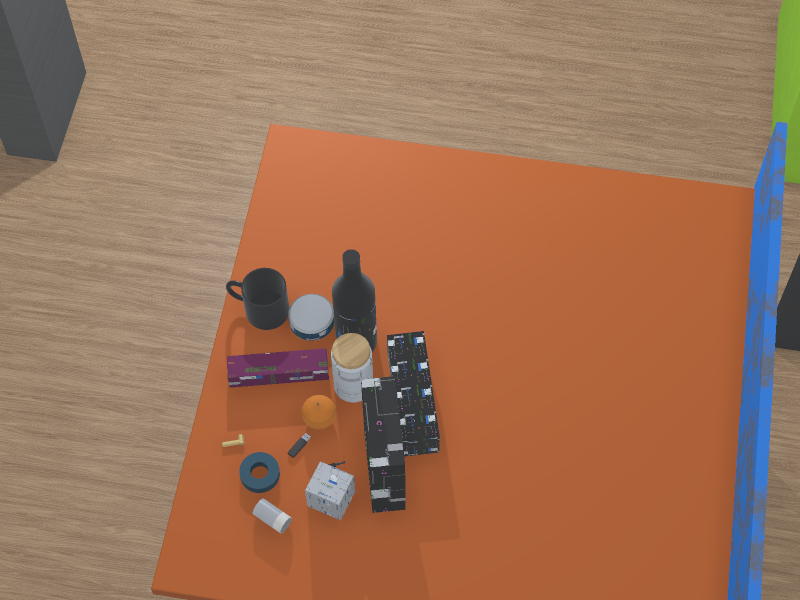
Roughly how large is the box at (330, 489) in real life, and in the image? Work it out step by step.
True span ≈ 8.1 cm
Endpoints: (320, 510), (340, 470)
Span in pixels = √((340 - 320)² + (510 - 470)²) = 45 px
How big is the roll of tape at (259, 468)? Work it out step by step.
True span ≈ 7.3 cm
Endpoints: (259, 452), (259, 492)
Span in pixels = 492 - 452 = 40 px
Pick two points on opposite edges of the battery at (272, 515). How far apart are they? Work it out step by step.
True span ≈ 6.7 cm
Endpoints: (256, 504), (287, 526)
Span in pixels = √((287 - 256)² + (526 - 504)²) = 38 px
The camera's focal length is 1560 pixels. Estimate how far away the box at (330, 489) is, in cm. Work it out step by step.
Distance from the camera = focal length × true span / span in pixels = 1560 × 8.1 / 45 = 280.8 cm
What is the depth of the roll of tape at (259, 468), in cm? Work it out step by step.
Distance from the camera = focal length × true span / span in pixels = 1560 × 7.3 / 40 = 284.7 cm
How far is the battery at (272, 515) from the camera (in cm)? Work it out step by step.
Distance from the camera = focal length × true span / span in pixels = 1560 × 6.7 / 38 = 275.1 cm
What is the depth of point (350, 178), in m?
3.071
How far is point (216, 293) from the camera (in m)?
4.019
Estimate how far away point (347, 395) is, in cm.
280.1
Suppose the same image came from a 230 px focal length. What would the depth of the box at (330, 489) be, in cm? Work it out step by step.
Distance from the camera = focal length × true span / span in pixels = 230 × 8.1 / 45 = 41.4 cm
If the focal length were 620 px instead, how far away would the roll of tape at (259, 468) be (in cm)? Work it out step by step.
Distance from the camera = focal length × true span / span in pixels = 620 × 7.3 / 40 = 113.2 cm
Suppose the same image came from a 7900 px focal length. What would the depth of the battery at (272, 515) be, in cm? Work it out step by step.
Distance from the camera = focal length × true span / span in pixels = 7900 × 6.7 / 38 = 1392.9 cm
